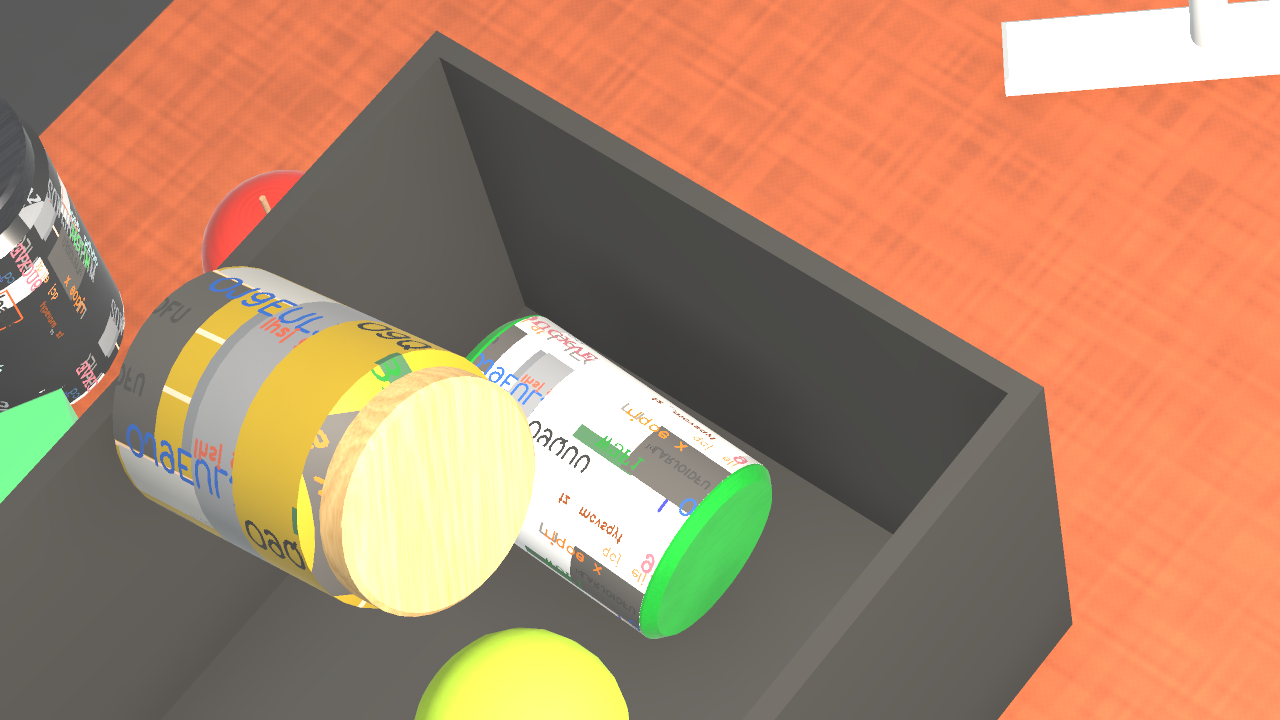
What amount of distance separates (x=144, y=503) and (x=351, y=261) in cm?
11.3

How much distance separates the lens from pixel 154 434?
3.969ft

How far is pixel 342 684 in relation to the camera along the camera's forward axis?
1.356 meters

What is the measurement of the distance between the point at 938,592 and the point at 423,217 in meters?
0.254

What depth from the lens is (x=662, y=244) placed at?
1.283 metres

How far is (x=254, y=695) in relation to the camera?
1360 mm

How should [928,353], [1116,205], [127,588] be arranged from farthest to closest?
1. [1116,205]
2. [127,588]
3. [928,353]

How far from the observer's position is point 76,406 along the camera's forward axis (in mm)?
1440

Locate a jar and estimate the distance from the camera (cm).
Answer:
[324, 441], 115.6 cm

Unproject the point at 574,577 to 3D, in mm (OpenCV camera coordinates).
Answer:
(-23, 77, 1315)

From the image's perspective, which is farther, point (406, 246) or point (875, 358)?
point (406, 246)

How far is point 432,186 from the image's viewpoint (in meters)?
1.327

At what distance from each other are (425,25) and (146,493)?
33.4 centimetres

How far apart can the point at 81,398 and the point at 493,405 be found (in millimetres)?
314

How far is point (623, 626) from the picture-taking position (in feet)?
4.431

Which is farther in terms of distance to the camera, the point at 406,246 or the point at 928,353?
the point at 406,246

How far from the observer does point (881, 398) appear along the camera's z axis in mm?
1258

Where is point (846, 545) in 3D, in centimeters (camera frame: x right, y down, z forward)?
(7.6, 6.8, 135.3)
